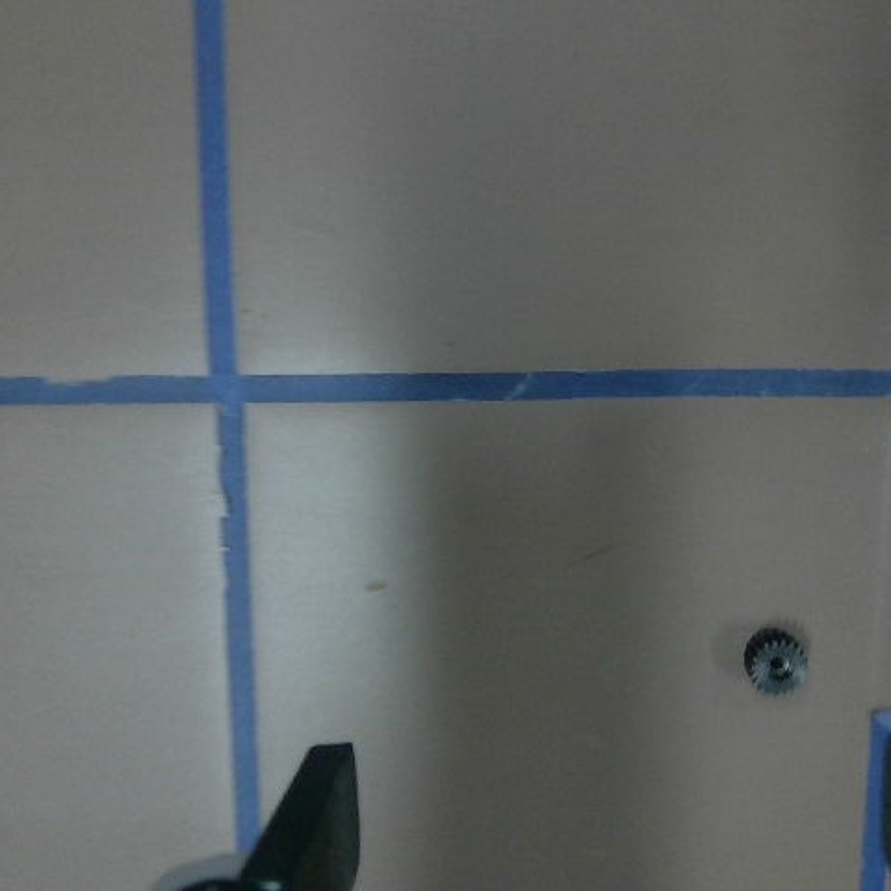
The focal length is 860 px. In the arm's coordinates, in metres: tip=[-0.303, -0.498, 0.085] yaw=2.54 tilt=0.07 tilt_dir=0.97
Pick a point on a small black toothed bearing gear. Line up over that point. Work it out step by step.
Small black toothed bearing gear: at (774, 654)
Spot straight below the gripper: (586, 568)
Offset right in the picture ≈ 0.060 m
Offset up in the picture ≈ -0.029 m
Picture right, in the arm's axes = (cos(yaw), sin(yaw)) = (cos(2.54), sin(2.54)) = (-0.824, 0.566)
Picture up, in the arm's axes = (-sin(yaw), cos(yaw)) = (-0.566, -0.824)
Move = offset right × picture right + offset up × picture up = 0.060 × (-0.824, 0.566) + (-0.029) × (-0.566, -0.824) = (-0.033, 0.058) m
Goal = tip + move = (-0.303, -0.498) + (-0.033, 0.058) = (-0.336, -0.440) m
Length of the move = √((-0.033)² + 0.058²) = 0.067 m
Already lined up (within 0.02 m)? 0.067 ≥ 0.02, so no
